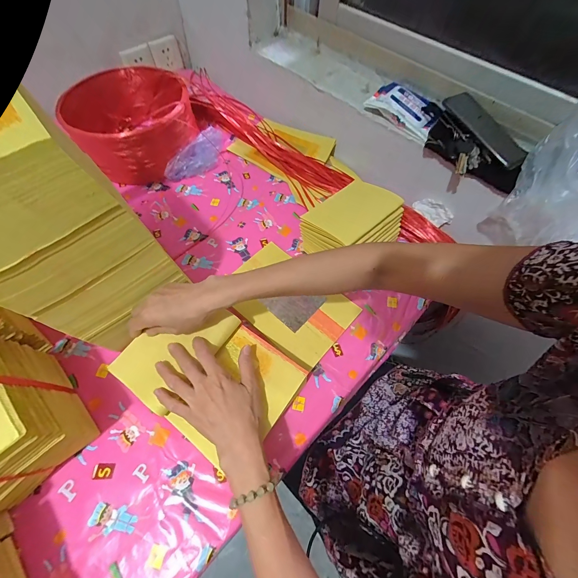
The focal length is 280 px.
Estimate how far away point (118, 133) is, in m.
0.60
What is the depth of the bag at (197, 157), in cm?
66.8
